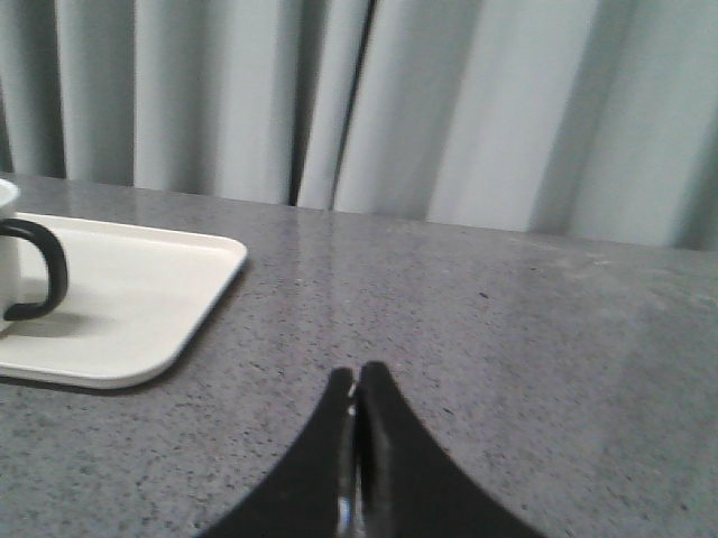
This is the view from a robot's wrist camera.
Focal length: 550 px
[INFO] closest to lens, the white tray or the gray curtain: white tray
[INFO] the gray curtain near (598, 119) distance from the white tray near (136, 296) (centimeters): 51.4
